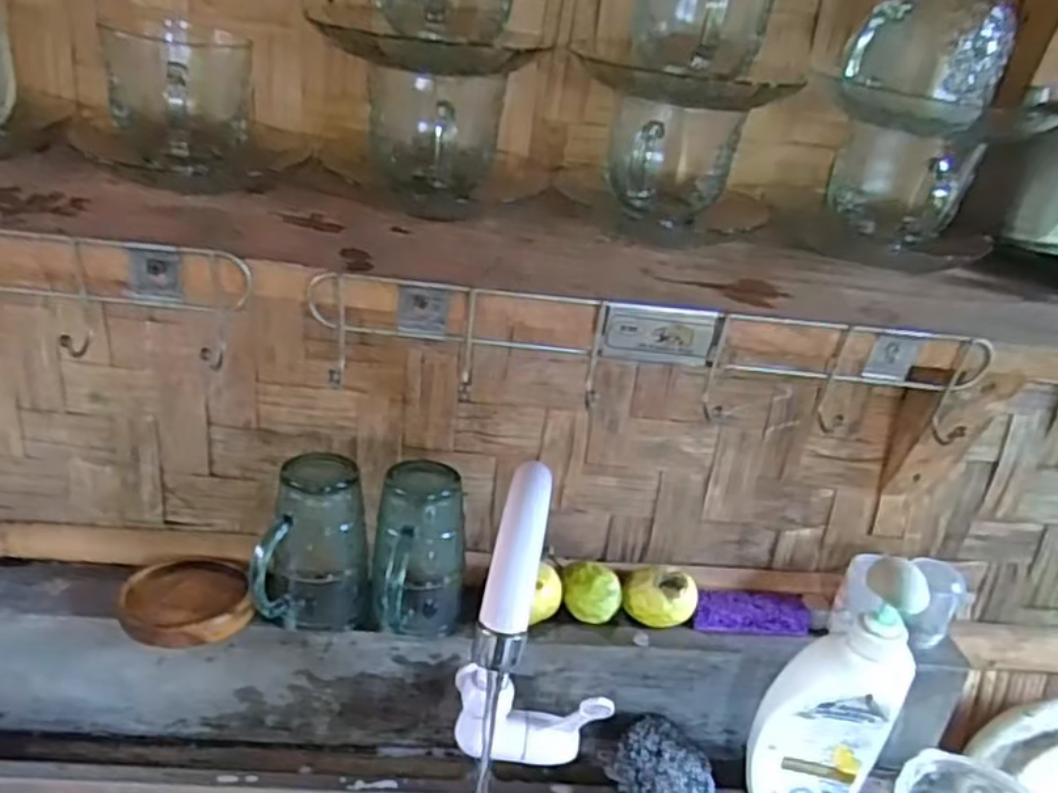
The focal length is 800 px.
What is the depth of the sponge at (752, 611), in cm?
67.2
